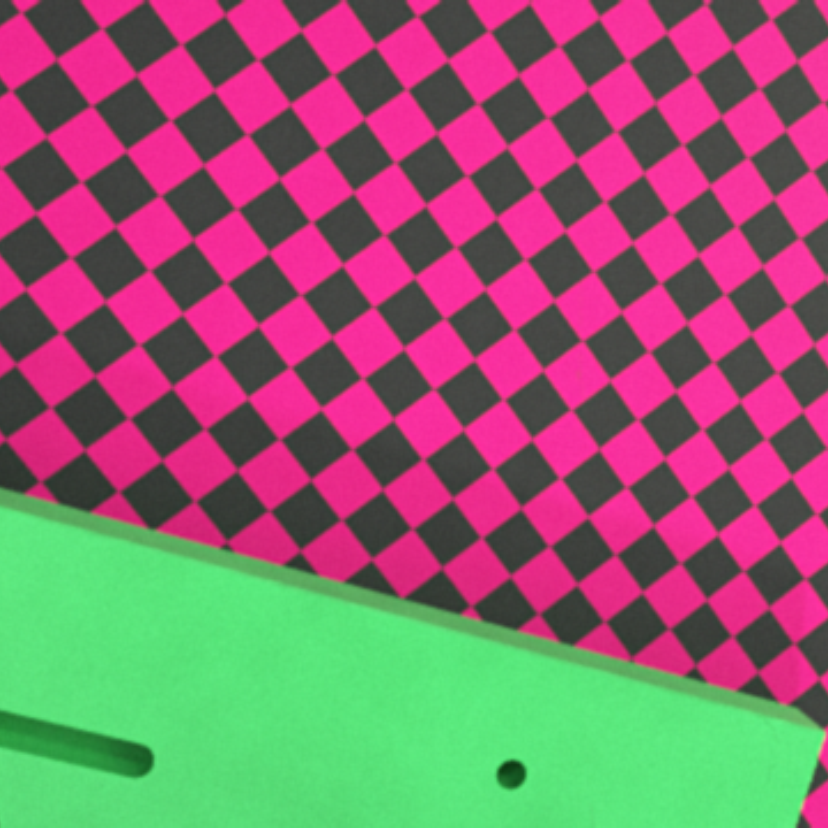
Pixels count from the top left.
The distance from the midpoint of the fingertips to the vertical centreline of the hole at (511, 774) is 3.0 centimetres.
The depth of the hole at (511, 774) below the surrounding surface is 0.6 centimetres.
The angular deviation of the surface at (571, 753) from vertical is 90 deg.
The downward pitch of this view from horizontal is 84 deg.
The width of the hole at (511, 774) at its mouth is 0.5 centimetres.
